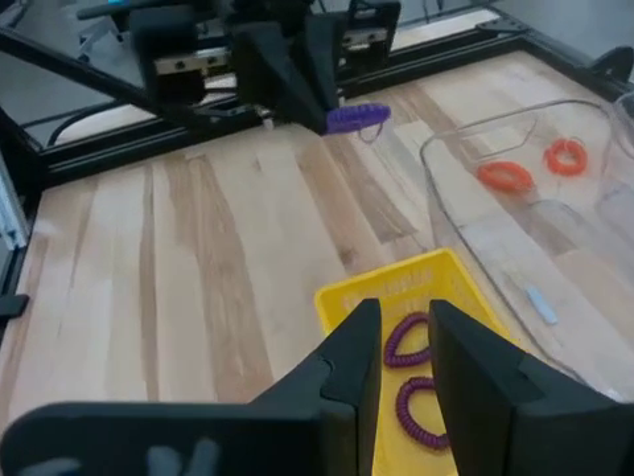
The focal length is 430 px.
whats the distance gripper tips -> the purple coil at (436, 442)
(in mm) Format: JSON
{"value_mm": 212}
